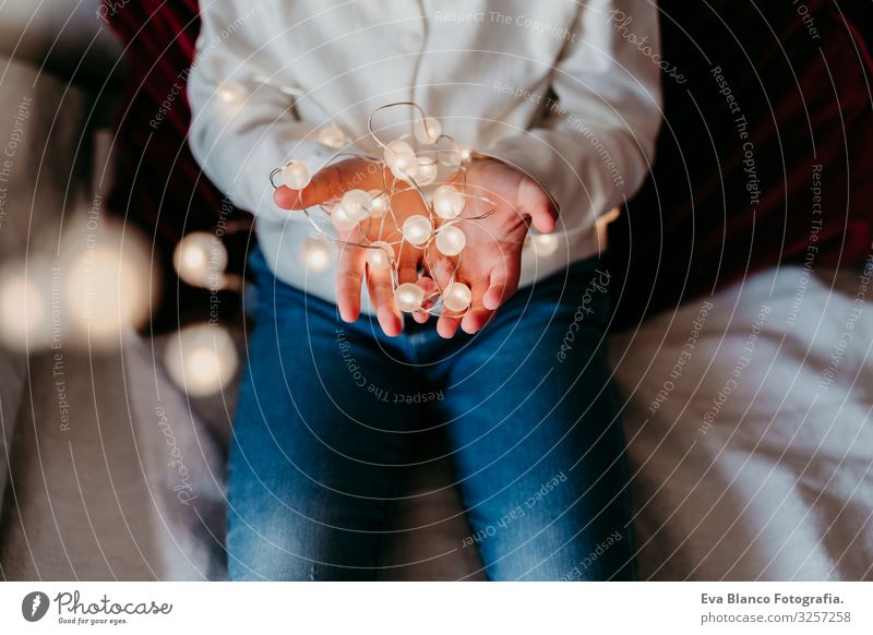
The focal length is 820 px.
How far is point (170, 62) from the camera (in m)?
0.615
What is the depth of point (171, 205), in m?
0.623
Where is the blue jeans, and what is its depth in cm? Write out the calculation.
Position in the image: (407, 392)
Endpoints: (234, 441), (620, 431)
Size in pixels = sqrt((620 - 234)^2 + (441 - 431)^2) = 386 px
Real size ≈ 27.0 cm
Depth = focal length * real size / size in pixels = 820 * 27.0 / 386 = 57.4 cm
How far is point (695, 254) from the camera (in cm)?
68.0
